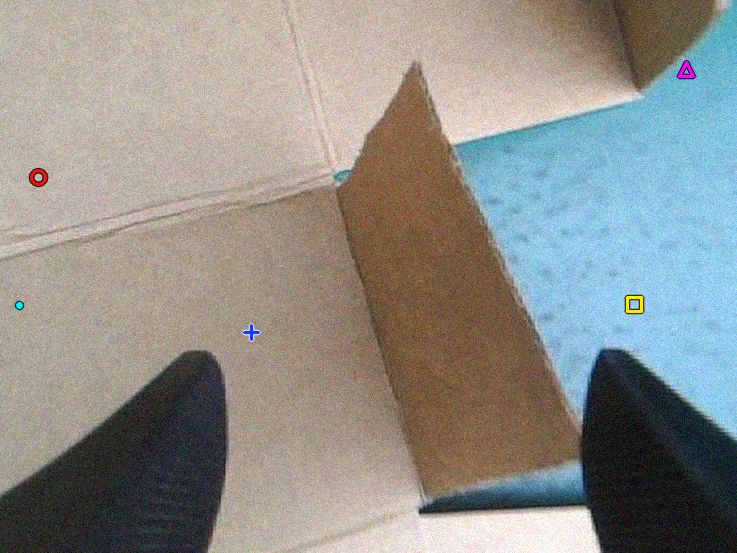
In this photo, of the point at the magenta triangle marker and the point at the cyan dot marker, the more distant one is the point at the magenta triangle marker.
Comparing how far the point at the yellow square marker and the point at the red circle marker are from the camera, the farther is the point at the yellow square marker.
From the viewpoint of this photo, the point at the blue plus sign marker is 22.8 cm away.
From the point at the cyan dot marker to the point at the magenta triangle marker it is 21.8 cm.
